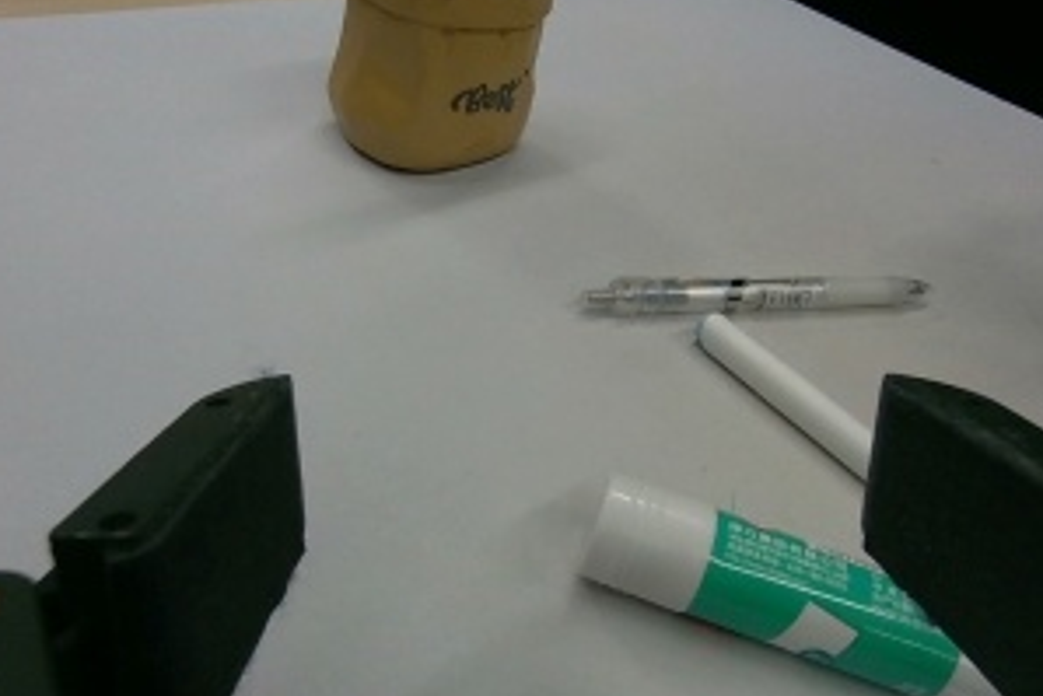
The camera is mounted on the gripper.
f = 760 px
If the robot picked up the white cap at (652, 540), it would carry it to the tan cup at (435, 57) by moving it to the left in the frame.
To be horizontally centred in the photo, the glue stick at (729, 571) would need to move left.
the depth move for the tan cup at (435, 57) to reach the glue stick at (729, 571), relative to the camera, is closer
